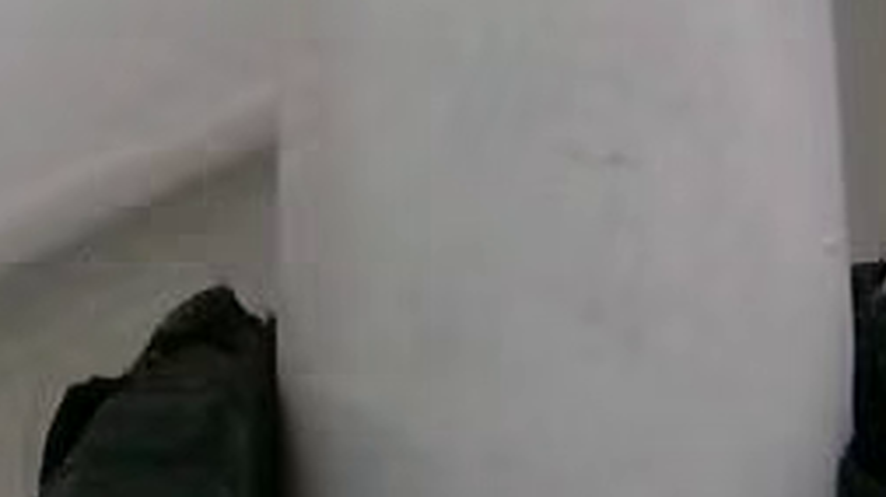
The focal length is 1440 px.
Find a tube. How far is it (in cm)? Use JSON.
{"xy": [551, 243], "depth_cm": 7.6}
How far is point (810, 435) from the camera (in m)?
0.08
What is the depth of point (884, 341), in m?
0.08
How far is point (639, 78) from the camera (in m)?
0.08
